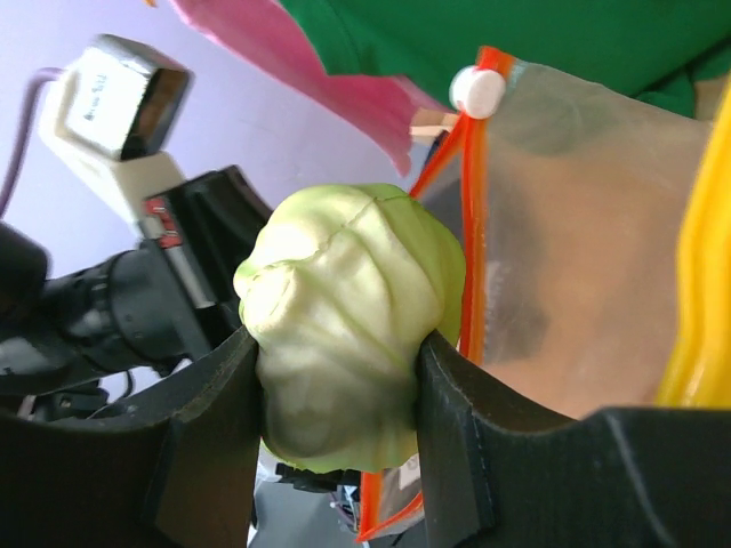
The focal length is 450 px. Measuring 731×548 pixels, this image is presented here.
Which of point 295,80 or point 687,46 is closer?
point 295,80

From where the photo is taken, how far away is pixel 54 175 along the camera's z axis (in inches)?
22.44

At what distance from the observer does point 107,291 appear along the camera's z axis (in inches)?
8.07

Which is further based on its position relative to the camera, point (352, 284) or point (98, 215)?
point (98, 215)

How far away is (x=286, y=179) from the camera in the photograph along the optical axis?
70.9 cm

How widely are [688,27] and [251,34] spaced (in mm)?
320

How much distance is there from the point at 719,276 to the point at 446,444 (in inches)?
3.41

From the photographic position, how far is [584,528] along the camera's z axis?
1.56 inches

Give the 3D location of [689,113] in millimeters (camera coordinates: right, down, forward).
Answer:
(268, -129, 360)

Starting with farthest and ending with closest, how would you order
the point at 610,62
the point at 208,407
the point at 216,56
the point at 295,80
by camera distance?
the point at 216,56 → the point at 610,62 → the point at 295,80 → the point at 208,407

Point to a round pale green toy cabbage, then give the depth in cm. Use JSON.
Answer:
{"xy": [342, 320], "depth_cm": 11.2}

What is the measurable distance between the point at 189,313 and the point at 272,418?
0.296ft

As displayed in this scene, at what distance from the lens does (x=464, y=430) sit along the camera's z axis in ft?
0.222

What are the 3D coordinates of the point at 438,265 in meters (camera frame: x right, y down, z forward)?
(0.021, -0.002, 0.123)

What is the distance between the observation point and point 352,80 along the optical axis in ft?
1.051

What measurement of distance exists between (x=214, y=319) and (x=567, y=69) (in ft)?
1.039

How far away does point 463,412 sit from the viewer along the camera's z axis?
7.3 centimetres

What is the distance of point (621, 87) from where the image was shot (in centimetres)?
35.6

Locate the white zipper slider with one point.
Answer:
[476, 93]
